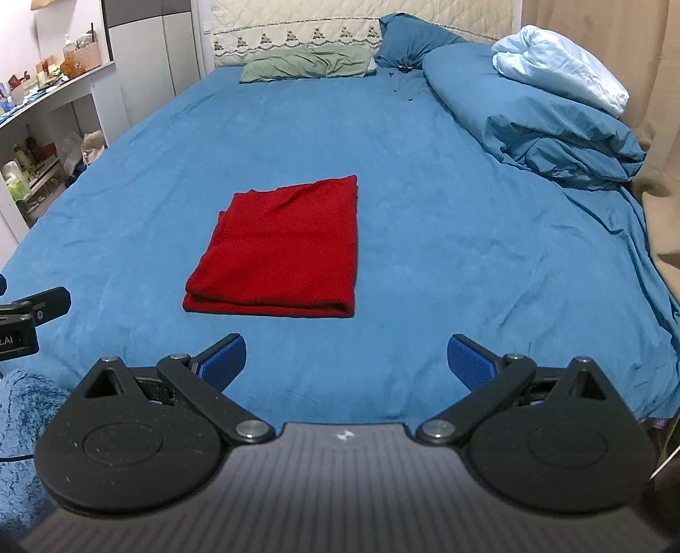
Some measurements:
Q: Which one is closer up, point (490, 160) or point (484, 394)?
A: point (484, 394)
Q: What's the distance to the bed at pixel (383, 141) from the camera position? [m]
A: about 0.763m
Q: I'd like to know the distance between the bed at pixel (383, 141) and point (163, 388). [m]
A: about 0.795m
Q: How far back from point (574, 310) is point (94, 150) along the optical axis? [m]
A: about 0.543m
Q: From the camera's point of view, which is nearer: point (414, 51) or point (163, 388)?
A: point (163, 388)
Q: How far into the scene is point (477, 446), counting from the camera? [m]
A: about 0.051m
